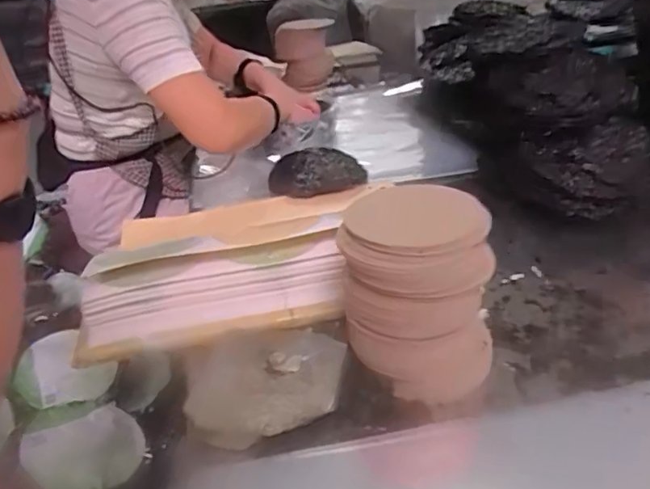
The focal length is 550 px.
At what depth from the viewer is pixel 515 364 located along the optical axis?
608mm

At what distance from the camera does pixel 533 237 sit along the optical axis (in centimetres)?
85.9

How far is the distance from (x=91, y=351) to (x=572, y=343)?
55.3 cm

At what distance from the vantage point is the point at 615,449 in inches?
19.91

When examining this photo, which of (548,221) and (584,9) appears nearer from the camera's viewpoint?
(548,221)

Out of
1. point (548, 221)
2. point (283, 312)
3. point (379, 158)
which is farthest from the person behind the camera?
point (379, 158)

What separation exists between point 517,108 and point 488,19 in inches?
12.48

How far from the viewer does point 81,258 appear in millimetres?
1190

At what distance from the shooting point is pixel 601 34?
1088mm

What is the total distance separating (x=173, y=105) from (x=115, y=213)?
29.5 cm

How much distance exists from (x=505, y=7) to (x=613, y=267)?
2.211 feet

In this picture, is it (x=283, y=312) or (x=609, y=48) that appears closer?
(x=283, y=312)

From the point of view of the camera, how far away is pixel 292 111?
1.179 meters

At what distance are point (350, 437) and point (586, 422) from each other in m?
0.229

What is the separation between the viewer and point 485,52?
37.35 inches

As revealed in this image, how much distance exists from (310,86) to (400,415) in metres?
1.203

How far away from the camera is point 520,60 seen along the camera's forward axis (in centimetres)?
91.4

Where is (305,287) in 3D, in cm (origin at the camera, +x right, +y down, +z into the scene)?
(-2.4, 5.4, 68.3)

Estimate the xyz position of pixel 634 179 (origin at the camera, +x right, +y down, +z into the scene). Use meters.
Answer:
(0.462, -0.097, 0.815)

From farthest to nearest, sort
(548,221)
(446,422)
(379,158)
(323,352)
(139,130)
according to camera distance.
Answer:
(379,158)
(139,130)
(548,221)
(323,352)
(446,422)

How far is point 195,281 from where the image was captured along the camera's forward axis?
69.1 centimetres

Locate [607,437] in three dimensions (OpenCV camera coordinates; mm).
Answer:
(266, 182, 515)
